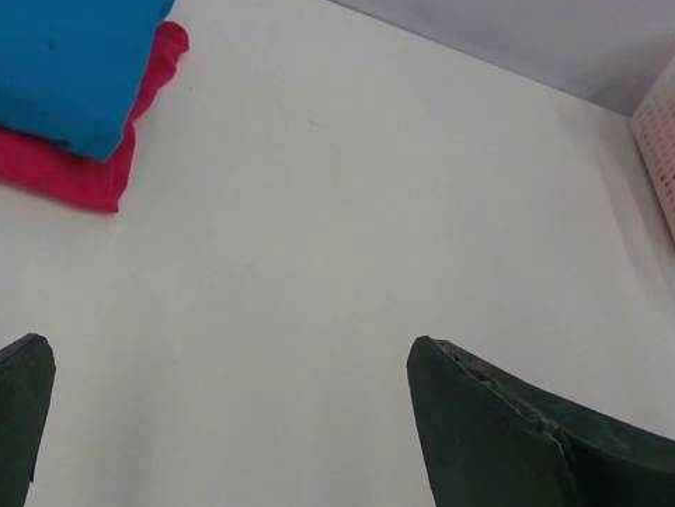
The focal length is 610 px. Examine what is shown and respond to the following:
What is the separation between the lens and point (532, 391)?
11.2cm

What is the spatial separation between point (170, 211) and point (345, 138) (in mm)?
185

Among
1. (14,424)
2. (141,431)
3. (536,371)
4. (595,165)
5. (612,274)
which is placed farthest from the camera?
(595,165)

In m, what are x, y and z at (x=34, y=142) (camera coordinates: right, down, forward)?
(-0.178, -0.066, 0.337)

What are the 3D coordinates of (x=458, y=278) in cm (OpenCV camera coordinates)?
(9.4, 2.1, 50.0)

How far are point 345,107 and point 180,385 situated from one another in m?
0.307

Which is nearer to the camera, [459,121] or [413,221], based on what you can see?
[413,221]

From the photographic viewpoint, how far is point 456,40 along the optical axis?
71.4cm

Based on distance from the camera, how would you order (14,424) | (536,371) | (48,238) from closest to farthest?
(14,424), (48,238), (536,371)

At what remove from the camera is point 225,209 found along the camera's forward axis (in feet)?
1.386

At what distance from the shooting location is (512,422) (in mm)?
99

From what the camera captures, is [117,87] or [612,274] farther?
[612,274]

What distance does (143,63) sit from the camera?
1.189 ft

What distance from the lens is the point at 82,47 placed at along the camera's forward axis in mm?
340

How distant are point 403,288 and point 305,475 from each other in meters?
0.169

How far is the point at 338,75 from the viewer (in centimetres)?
56.7

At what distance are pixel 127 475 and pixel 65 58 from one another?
23.4cm

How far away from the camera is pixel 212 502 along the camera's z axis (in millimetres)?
316

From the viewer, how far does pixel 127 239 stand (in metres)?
0.373

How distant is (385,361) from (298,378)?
0.229ft

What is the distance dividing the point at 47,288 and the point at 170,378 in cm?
8.9

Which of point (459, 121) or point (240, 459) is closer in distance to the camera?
point (240, 459)

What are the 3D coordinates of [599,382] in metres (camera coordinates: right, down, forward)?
(0.208, 0.105, 0.515)
